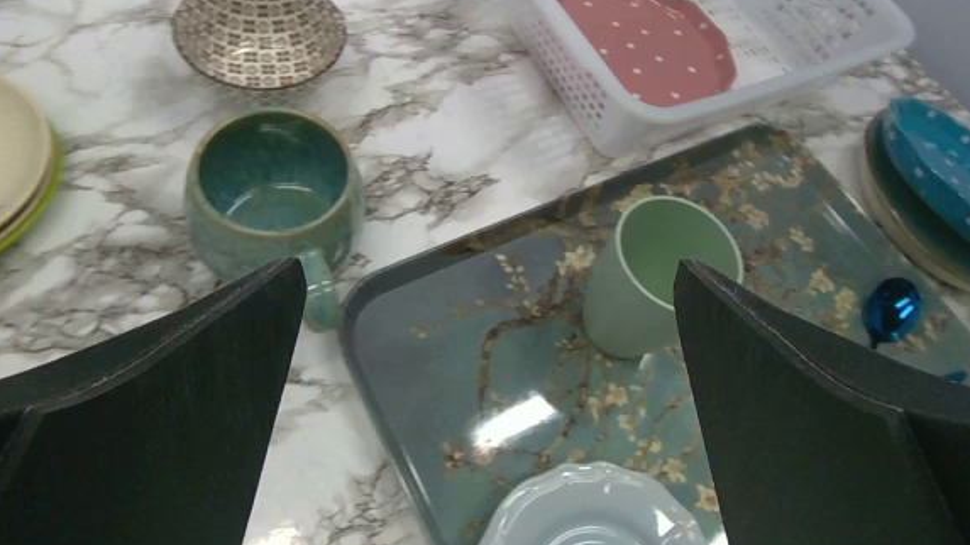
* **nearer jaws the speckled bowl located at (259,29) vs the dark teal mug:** The dark teal mug
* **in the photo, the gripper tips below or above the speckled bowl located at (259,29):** Below
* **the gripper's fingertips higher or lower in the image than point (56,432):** Higher
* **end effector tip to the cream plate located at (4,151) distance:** 0.413 m
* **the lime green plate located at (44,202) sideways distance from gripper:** 0.287 m left
